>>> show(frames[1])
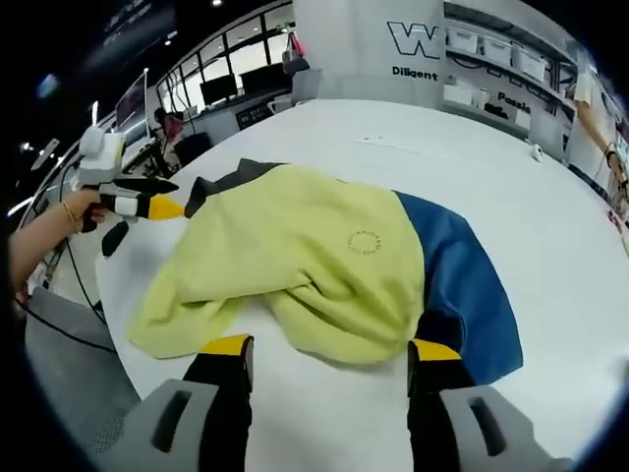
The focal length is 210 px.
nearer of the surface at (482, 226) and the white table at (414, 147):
the surface at (482, 226)
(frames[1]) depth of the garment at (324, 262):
18.3 centimeters
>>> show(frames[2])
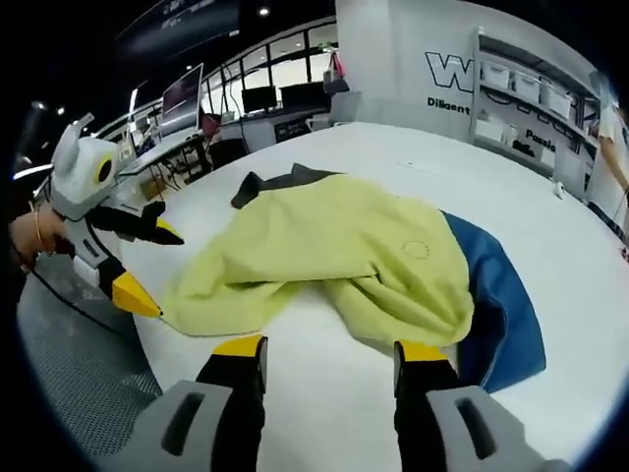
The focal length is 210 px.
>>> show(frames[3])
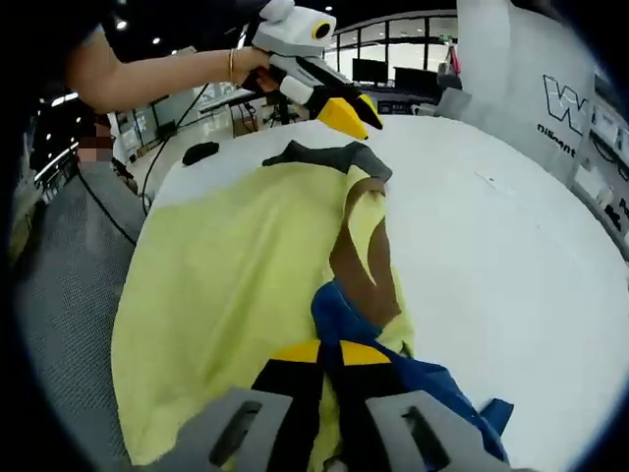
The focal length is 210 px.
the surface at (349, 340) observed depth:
11.6 centimeters
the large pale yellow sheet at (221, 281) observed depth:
15.5 centimeters
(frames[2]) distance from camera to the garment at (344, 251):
19.7 centimeters
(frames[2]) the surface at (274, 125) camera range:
183.7 centimeters
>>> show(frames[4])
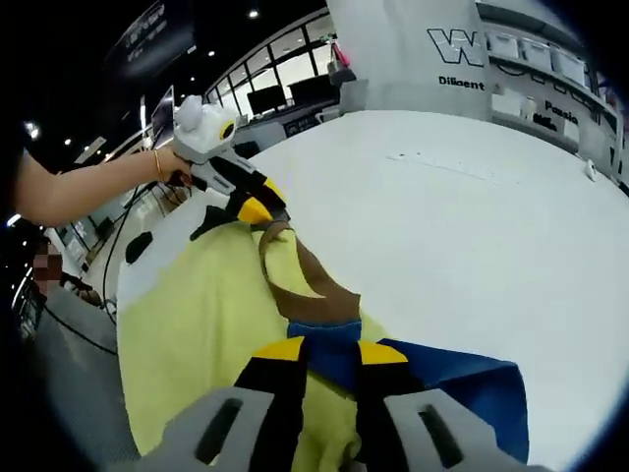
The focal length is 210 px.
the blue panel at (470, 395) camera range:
7.6 centimeters
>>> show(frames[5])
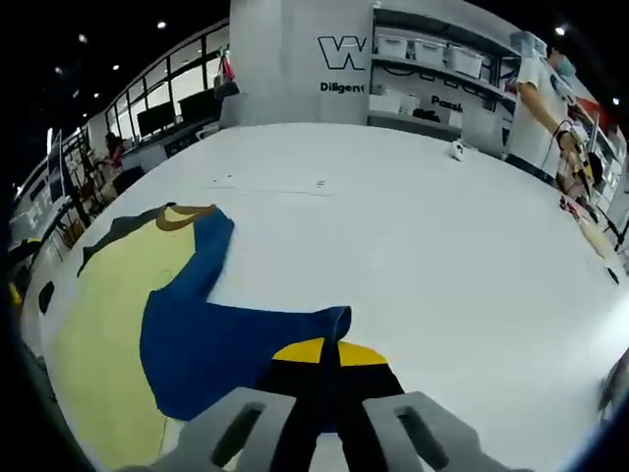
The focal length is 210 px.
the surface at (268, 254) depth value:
22.8 centimeters
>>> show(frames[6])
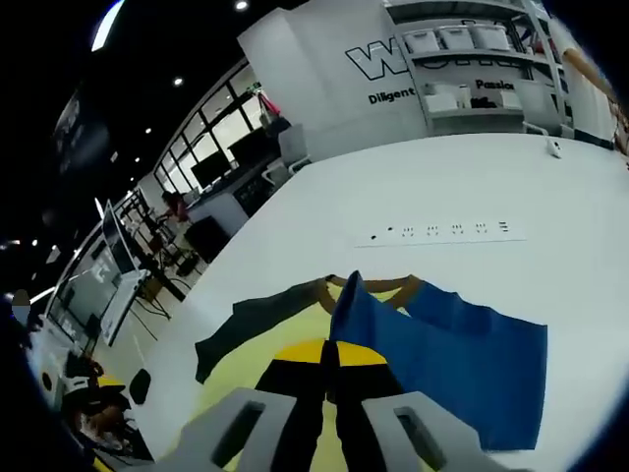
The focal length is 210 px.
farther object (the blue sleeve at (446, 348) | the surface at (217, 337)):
the surface at (217, 337)
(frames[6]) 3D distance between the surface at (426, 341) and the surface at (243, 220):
214.0 centimeters
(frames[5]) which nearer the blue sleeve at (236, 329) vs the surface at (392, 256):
the blue sleeve at (236, 329)
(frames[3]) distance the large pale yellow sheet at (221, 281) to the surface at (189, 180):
27.8 centimeters
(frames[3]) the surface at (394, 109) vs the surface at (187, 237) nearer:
the surface at (187, 237)
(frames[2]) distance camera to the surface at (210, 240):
26.8 centimeters
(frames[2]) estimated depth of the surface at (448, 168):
43.9 centimeters
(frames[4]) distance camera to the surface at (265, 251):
20.4 centimeters
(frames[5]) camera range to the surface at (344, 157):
44.7 centimeters
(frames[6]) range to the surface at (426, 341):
17.6 centimeters
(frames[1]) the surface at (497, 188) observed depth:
27.2 centimeters
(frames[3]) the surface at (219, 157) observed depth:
37.6 centimeters
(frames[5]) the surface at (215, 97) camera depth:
172.5 centimeters
